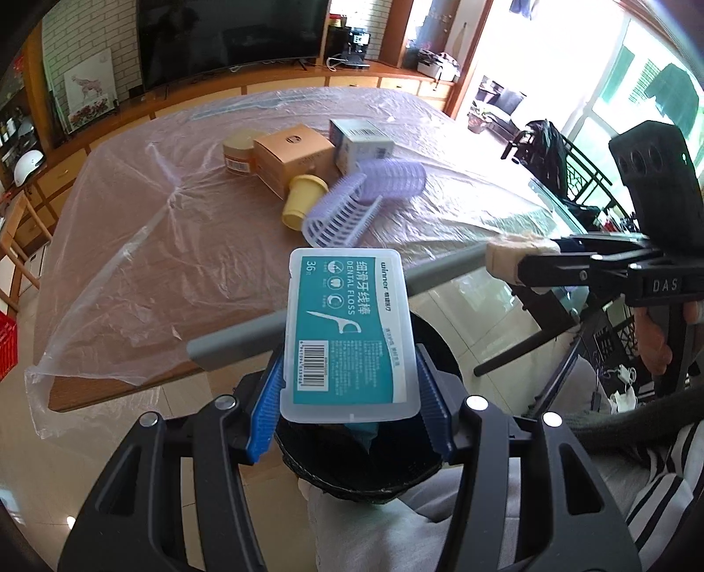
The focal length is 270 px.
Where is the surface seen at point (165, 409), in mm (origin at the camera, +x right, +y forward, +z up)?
(-644, 722, -425)

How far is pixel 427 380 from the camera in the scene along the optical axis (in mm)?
90

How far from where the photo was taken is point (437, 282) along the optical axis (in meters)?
0.222

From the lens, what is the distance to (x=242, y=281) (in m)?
0.187

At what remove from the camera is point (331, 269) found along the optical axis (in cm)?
12.1

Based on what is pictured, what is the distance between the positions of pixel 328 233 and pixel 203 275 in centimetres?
9.9

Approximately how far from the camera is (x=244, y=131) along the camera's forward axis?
0.242 meters

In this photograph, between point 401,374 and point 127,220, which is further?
point 127,220

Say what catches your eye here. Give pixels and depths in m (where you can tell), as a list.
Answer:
- floss box (348, 335): 0.105 m
- black bin (434, 348)

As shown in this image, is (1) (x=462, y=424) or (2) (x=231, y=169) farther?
(2) (x=231, y=169)

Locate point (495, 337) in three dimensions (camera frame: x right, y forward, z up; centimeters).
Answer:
(67.5, 110.8, -22.5)

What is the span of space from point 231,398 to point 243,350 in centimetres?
9.2

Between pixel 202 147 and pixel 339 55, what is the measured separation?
1.904 metres

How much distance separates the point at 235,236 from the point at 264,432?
173 mm

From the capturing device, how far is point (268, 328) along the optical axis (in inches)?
6.21

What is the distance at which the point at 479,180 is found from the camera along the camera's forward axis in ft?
1.064

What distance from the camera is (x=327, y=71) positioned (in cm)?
138.6

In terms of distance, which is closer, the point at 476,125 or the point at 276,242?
the point at 276,242
